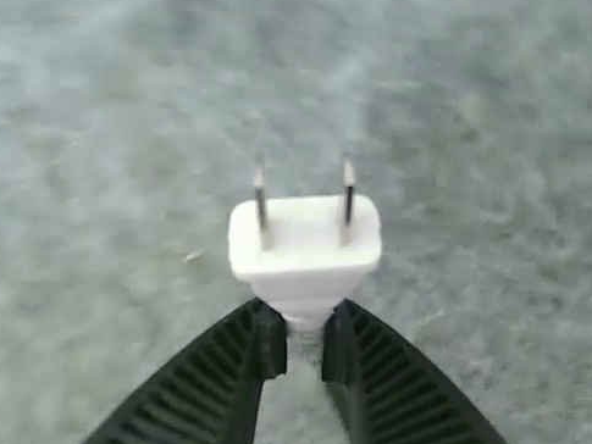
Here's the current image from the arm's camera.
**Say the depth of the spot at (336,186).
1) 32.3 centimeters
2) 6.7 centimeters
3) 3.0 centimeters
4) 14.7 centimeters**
4) 14.7 centimeters

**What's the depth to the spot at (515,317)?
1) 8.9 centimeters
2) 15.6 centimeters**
2) 15.6 centimeters

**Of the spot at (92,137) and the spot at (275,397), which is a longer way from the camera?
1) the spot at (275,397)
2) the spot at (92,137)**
1) the spot at (275,397)

